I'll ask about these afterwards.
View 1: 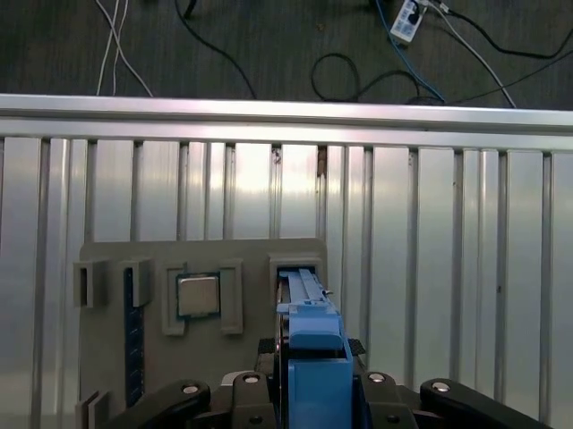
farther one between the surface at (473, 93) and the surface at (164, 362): the surface at (473, 93)
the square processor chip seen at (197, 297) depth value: 28.8 cm
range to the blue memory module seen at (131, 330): 27.7 cm
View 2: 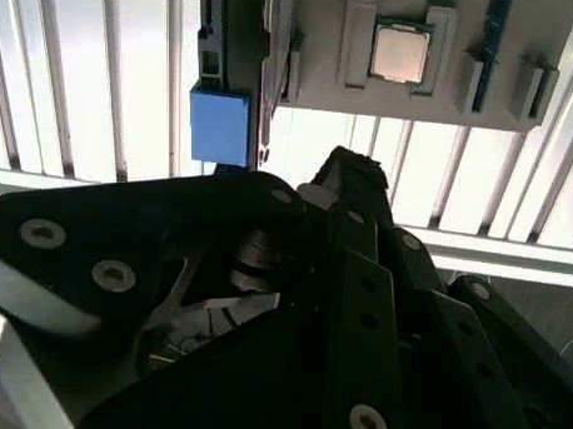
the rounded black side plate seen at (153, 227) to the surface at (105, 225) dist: 0.8 cm
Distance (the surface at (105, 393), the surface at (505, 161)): 34.0 cm
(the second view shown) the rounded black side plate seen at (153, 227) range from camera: 8.7 cm
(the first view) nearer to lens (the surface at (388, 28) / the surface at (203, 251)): the surface at (203, 251)
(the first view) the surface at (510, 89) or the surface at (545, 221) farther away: the surface at (510, 89)
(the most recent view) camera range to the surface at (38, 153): 37.8 cm
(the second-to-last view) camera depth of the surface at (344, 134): 31.1 cm
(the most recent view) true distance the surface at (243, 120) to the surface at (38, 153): 26.3 cm
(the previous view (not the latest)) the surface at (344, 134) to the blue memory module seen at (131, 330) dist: 23.9 cm
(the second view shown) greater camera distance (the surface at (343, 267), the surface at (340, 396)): the surface at (343, 267)
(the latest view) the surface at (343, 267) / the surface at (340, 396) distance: 3.1 cm
